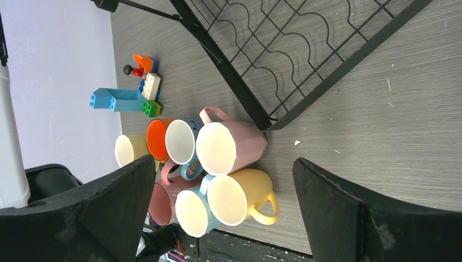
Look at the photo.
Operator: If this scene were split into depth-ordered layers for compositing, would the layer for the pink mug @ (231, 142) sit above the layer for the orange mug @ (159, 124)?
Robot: yes
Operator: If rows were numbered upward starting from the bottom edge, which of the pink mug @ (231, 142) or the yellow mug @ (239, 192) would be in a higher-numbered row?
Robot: the pink mug
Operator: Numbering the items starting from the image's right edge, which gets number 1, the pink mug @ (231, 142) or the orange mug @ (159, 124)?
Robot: the pink mug
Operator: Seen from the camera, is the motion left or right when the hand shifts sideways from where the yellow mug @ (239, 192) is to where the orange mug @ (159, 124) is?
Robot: left
